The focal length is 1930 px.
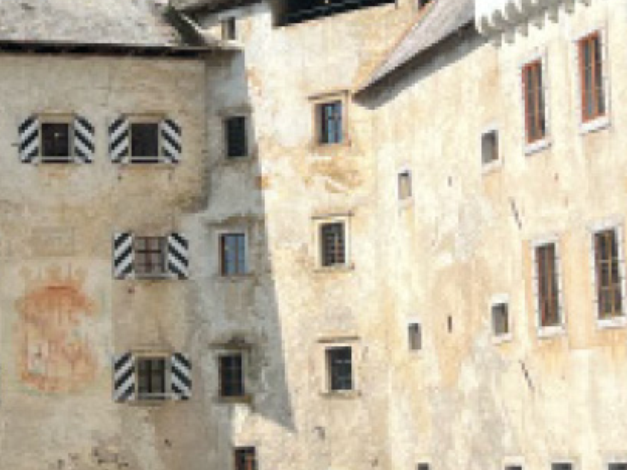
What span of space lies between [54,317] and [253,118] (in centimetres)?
495

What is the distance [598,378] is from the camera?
24683 millimetres

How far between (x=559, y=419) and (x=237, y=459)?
331 inches

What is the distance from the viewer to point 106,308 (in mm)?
32282

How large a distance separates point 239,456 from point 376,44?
24.1 feet

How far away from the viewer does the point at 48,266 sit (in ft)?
105

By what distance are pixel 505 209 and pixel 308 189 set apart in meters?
6.38

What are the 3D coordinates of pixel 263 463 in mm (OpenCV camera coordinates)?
(-839, 3841, 32536)

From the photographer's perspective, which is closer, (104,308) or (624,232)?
(624,232)

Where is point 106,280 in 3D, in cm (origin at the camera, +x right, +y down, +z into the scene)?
(-350, 77, 3236)

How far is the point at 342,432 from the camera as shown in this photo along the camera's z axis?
1273 inches

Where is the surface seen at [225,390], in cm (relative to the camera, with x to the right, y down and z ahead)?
(-150, 264, 3274)

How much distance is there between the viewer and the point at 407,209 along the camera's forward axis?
102 feet

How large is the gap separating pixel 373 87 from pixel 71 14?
5.52 metres

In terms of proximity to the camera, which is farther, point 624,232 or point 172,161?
point 172,161

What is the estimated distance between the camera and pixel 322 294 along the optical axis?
32629 mm

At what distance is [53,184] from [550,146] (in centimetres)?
1003

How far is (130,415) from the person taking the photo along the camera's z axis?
1268 inches

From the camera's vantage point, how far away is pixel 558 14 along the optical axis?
25398 millimetres

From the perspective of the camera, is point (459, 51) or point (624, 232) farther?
point (459, 51)

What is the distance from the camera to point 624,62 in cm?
2380
